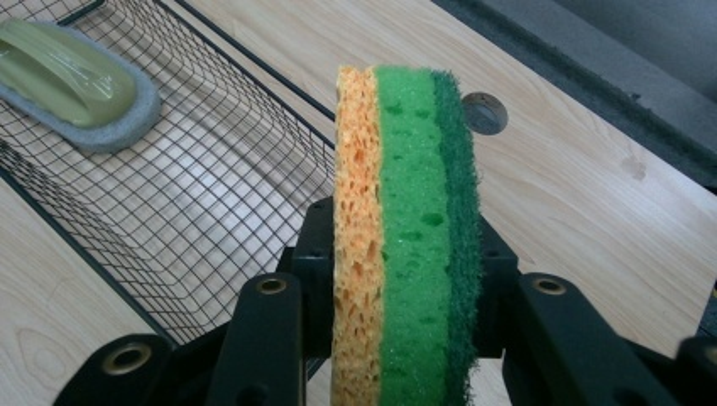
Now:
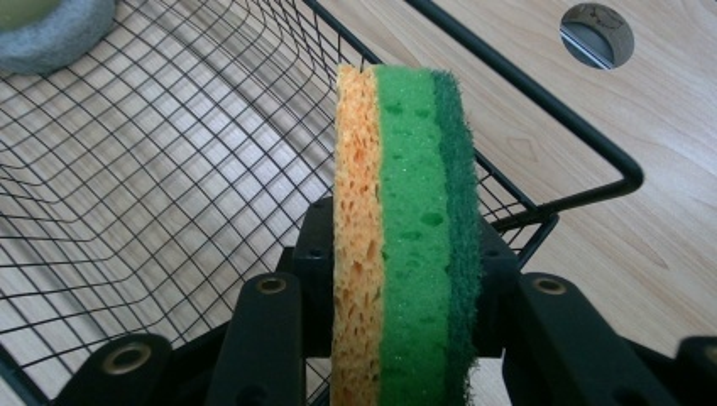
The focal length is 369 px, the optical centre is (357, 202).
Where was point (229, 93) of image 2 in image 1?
[238, 161]
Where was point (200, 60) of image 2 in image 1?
[218, 139]
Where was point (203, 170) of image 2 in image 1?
[223, 211]
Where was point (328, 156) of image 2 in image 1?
[306, 199]
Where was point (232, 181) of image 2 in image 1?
[242, 218]
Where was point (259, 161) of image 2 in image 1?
[260, 204]
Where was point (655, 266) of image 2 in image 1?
[525, 262]
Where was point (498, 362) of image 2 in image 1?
hidden
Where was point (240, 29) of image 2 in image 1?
[245, 118]
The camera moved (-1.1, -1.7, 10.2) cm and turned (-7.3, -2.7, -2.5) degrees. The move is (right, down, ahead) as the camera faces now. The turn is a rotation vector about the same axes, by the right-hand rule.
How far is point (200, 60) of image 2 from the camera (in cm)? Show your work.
Same point in image 1: (218, 139)
Lens distortion: small
With the camera's turn undone = (218, 139) rotated by (7.3, 2.7, 2.5) degrees = (237, 85)
Shift in x = 237 - 200 = 37 px
Pixels from centre = 237 - 357 = -120 px
Depth = (focal length * move right - pixels from centre * move ahead) / shift = (369 * (-1.1) - (-120) * 10.2) / 37 = (-405.9 - (-1224)) / 37 = 818.1 / 37 = 22.1 cm
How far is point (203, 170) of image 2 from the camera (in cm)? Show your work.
Same point in image 1: (223, 211)
Lens distortion: small
With the camera's turn undone = (223, 211) rotated by (7.3, 2.7, 2.5) degrees = (242, 159)
Shift in x = 242 - 203 = 39 px
Pixels from centre = 242 - 357 = -115 px
Depth = (focal length * move right - pixels from centre * move ahead) / shift = (369 * (-1.1) - (-115) * 10.2) / 39 = (-405.9 - (-1173)) / 39 = 767.1 / 39 = 19.7 cm
